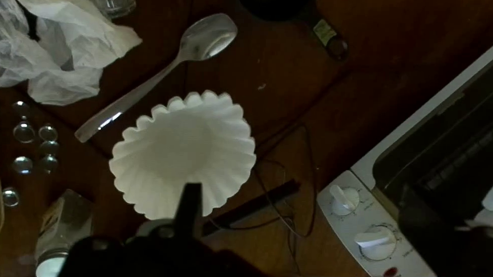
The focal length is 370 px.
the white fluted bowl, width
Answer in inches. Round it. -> About 6 inches
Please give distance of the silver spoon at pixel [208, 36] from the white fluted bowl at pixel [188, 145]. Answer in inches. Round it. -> About 5 inches
